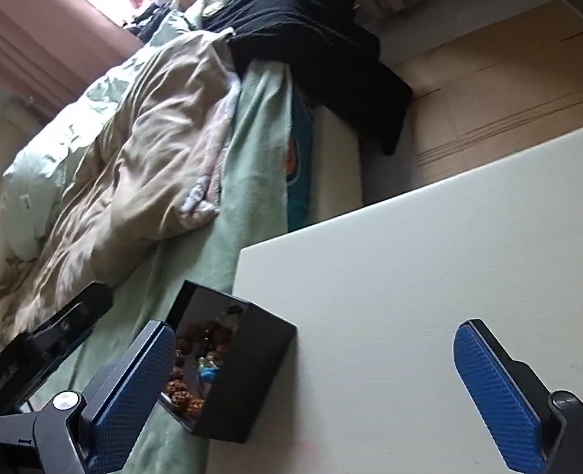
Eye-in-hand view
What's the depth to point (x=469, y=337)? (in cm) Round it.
Depth: 10 centimeters.

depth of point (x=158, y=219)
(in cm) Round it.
About 49 centimeters from the camera.

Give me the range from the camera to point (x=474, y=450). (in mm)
It's roughly 169 millimeters from the lens.

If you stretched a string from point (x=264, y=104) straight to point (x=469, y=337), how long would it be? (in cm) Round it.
58 centimeters or so.

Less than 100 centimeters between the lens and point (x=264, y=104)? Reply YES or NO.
YES

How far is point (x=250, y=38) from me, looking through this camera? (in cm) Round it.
68 centimeters.

